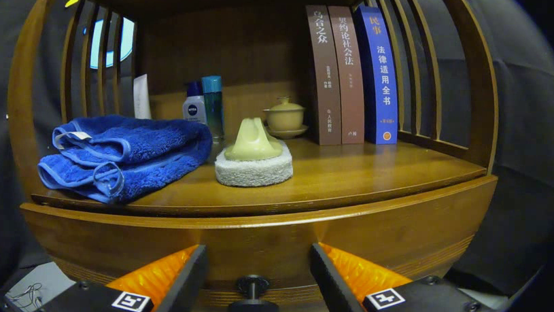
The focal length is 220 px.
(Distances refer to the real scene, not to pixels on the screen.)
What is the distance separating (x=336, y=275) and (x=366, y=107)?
304 mm

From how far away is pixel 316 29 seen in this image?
0.28 m

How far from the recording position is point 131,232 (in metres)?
0.12

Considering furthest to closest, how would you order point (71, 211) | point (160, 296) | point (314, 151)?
1. point (314, 151)
2. point (71, 211)
3. point (160, 296)

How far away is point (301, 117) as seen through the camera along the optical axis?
0.40 metres

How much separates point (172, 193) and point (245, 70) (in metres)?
0.38

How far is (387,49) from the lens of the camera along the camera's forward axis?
28.0 centimetres

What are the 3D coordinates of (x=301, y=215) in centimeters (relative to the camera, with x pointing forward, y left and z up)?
(13.9, -1.6, -4.4)

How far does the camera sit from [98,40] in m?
0.26

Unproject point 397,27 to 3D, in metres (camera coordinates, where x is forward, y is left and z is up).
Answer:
(0.312, -0.242, 0.284)

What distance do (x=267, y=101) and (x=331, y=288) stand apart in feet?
1.45

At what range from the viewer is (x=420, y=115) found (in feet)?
0.96

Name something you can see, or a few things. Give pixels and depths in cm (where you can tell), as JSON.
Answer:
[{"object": "saucer", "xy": [288, 134], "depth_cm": 39.4}, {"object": "dark round knob", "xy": [253, 298]}, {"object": "countertop", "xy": [349, 177], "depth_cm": 19.4}, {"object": "folded blue towel", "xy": [124, 156], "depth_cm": 16.2}]

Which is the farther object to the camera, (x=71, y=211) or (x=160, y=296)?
(x=71, y=211)

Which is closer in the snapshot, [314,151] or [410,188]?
[410,188]

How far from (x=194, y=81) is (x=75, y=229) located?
0.43 m

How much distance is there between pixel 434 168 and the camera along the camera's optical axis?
0.19 metres

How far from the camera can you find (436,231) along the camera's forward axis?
0.470 ft
